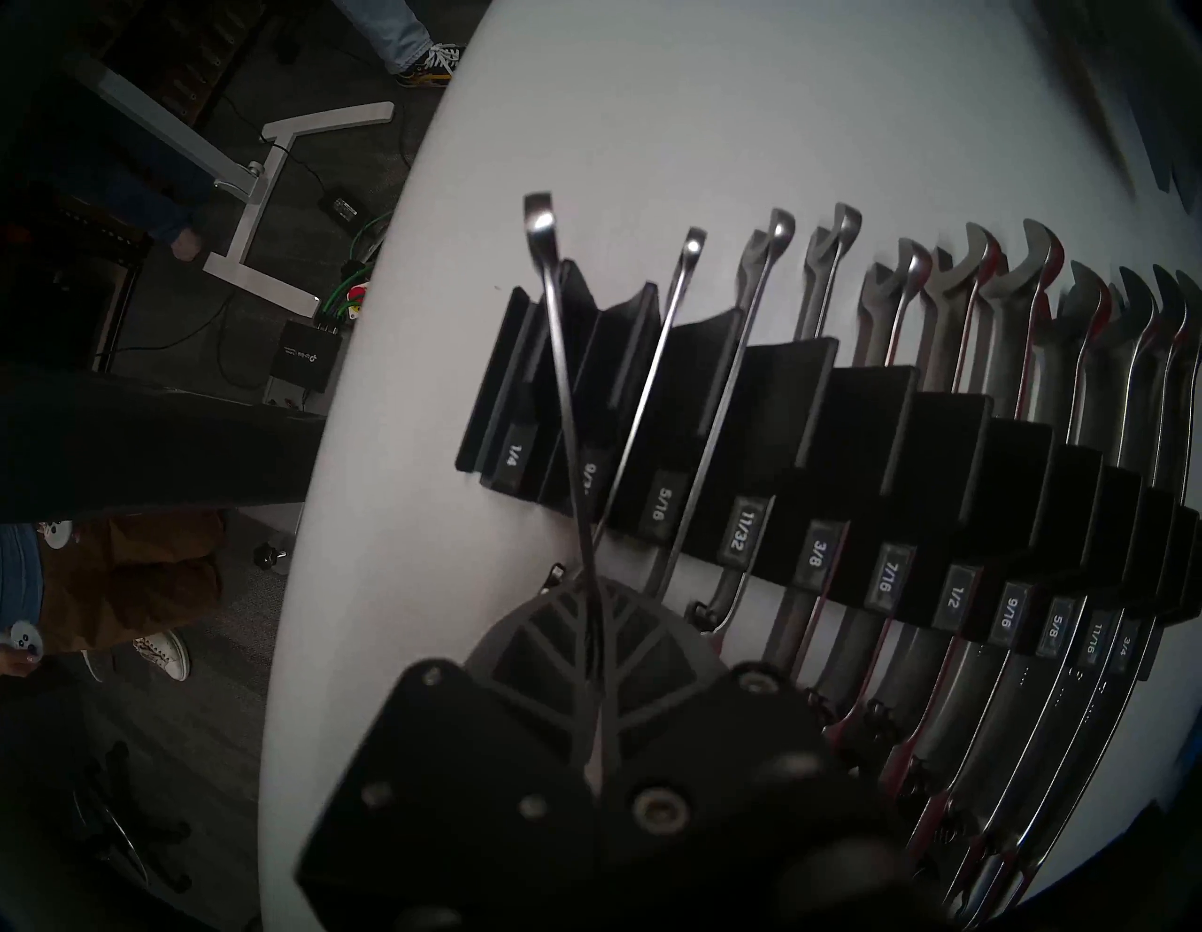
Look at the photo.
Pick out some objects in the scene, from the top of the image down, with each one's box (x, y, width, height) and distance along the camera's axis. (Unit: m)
black and white sneaker: [394, 43, 68, 45], 1.040 m
black power adapter: [318, 186, 53, 50], 1.078 m
black plastic wrench holder: [455, 260, 194, 240], 0.116 m
black plastic wrench holder: [538, 283, 122, 236], 0.113 m
black plastic wrench holder: [610, 307, 134, 239], 0.111 m
black power adapter: [270, 321, 72, 72], 0.710 m
black plastic wrench holder: [684, 338, 154, 233], 0.104 m
black plastic wrench holder: [753, 366, 166, 312], 0.100 m
black plastic wrench holder: [813, 393, 179, 328], 0.096 m
black plastic wrench holder: [840, 419, 213, 353], 0.094 m
black plastic wrench holder: [872, 447, 230, 347], 0.107 m
black and white sneaker: [132, 631, 58, 50], 1.099 m

